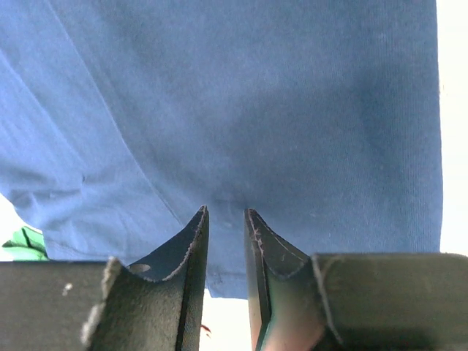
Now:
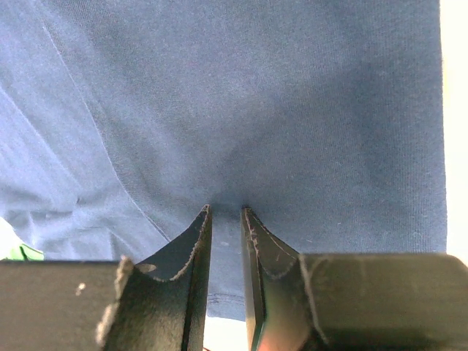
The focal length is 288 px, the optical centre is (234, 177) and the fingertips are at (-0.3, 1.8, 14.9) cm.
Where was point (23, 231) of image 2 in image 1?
[26, 211]
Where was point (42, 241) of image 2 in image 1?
[47, 220]
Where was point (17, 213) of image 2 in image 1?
[20, 193]
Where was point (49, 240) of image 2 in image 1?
[54, 219]
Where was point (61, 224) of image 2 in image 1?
[69, 202]
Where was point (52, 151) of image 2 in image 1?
[58, 128]
